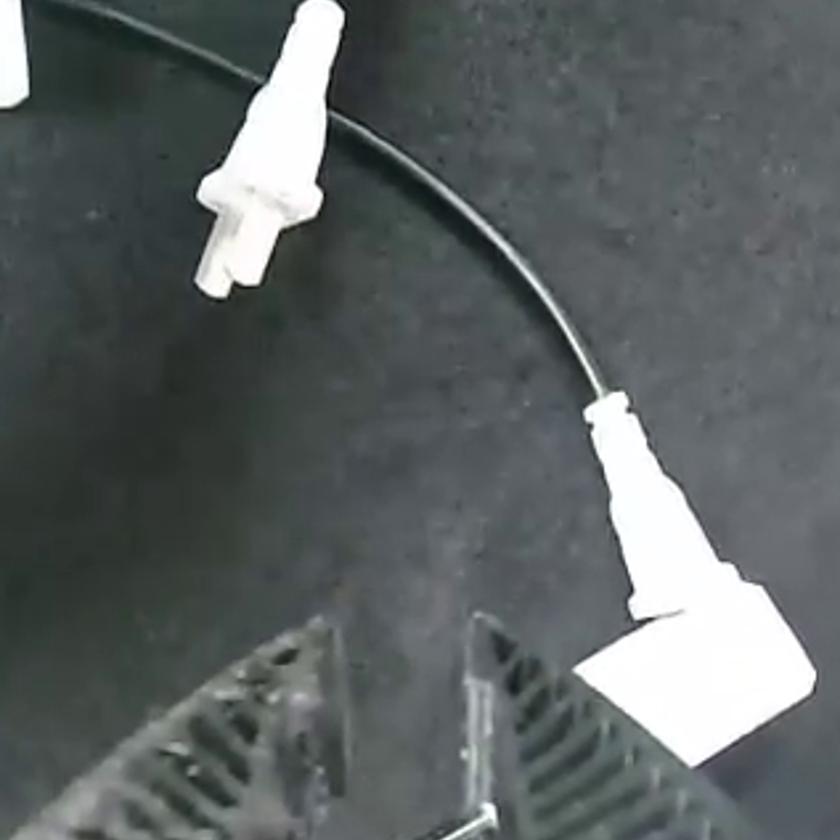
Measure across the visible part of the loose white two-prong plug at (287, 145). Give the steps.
Actual size ≈ 4.5 cm
Edges: (207, 292), (335, 60)
Apparent size = √((335 - 207)² + (292 - 60)²) = 265 px
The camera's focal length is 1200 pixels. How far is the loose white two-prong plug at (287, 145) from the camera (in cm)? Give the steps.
Distance from the camera = focal length · actual size / apparent size = 1200 · 4.5 / 265 = 20.4 cm
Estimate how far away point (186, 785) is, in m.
0.104
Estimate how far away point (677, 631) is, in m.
0.192
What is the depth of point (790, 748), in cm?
21.5
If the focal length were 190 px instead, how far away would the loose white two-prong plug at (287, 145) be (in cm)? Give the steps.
Distance from the camera = focal length · actual size / apparent size = 190 · 4.5 / 265 = 3.2 cm
